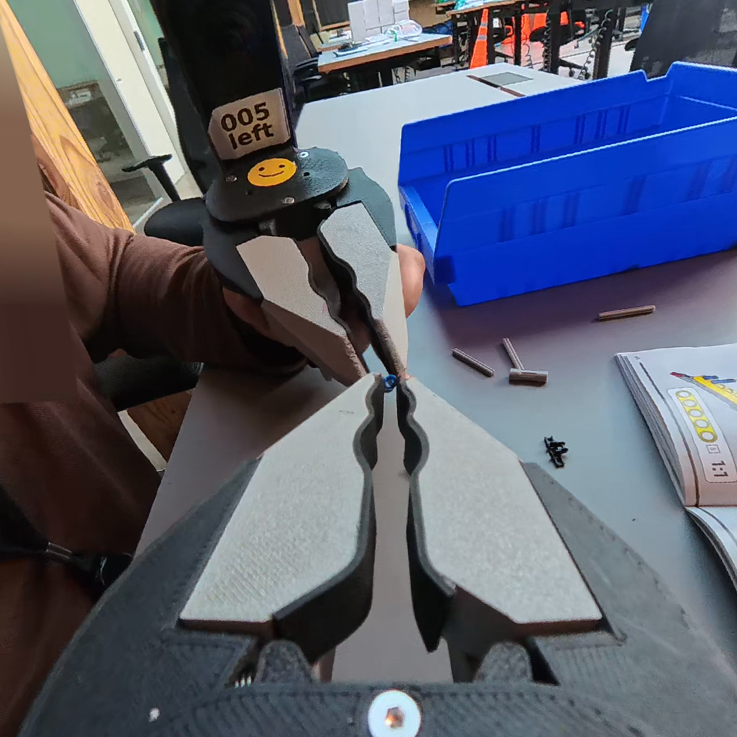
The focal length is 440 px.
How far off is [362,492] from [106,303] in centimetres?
37.5

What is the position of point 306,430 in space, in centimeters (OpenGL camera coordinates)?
(-1.5, -1.6, -10.5)

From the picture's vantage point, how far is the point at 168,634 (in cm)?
6.0

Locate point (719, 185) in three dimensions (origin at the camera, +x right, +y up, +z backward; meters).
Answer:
(0.256, 0.130, -0.320)

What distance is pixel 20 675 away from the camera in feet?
0.719

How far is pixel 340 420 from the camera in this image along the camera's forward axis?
0.109 metres

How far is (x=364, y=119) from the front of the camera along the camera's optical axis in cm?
123.0

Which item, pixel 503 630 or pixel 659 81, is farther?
pixel 659 81

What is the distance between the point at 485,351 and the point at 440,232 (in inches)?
3.58

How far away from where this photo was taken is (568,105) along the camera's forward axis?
1.533 ft

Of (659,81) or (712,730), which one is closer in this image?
(712,730)

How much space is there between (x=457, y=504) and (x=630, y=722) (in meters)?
0.042

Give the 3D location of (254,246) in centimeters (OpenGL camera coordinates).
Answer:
(-5.1, 5.4, -21.3)

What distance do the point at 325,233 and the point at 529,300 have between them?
0.700ft

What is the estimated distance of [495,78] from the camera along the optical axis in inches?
57.48

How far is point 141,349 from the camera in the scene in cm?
40.4

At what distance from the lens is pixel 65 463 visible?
0.290 m

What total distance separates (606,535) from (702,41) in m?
1.715

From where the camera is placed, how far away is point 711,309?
30.4 cm

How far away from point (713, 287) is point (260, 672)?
39.9cm
